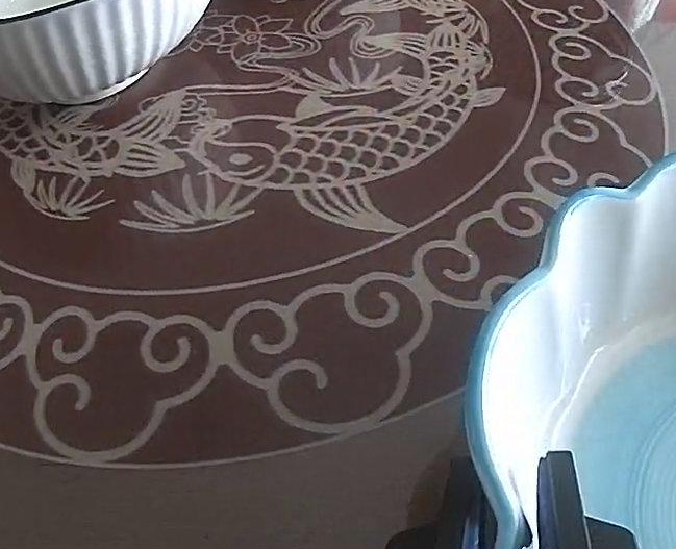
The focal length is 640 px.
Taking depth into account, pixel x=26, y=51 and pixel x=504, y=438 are 0.17 meters apart.
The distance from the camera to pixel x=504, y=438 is 0.11 meters.
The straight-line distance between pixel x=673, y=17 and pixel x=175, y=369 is 0.29 meters.
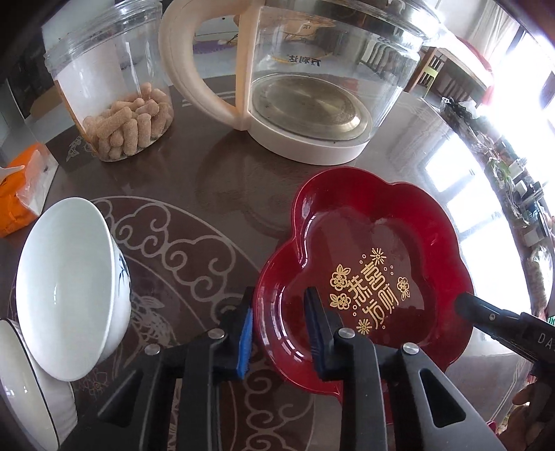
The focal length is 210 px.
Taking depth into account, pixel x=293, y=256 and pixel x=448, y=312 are 0.15 meters apart.
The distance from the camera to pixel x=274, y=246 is 0.16 meters.
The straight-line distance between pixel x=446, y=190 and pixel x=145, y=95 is 0.37 meters.
